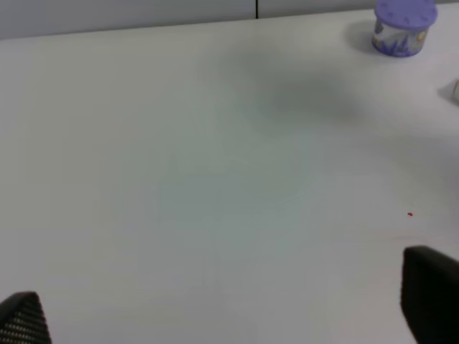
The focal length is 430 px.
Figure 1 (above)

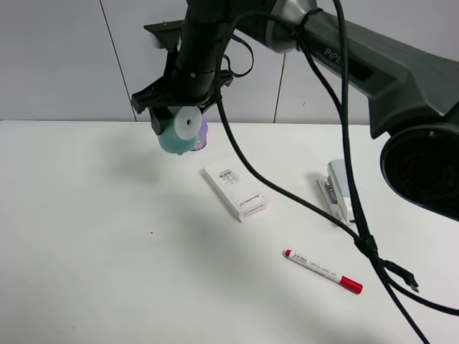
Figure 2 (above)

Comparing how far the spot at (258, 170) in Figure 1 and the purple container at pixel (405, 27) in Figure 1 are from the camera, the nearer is the spot at (258, 170) in Figure 1.
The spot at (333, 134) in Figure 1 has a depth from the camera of four hundred seventy-seven millimetres.
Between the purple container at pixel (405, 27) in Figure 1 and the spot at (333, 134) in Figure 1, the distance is one hundred eighty-two millimetres.
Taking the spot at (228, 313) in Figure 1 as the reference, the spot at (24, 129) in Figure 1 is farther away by one hundred forty-five millimetres.
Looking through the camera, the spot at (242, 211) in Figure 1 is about four hundred ten millimetres away.
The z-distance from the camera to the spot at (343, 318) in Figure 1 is three hundred forty-three millimetres.
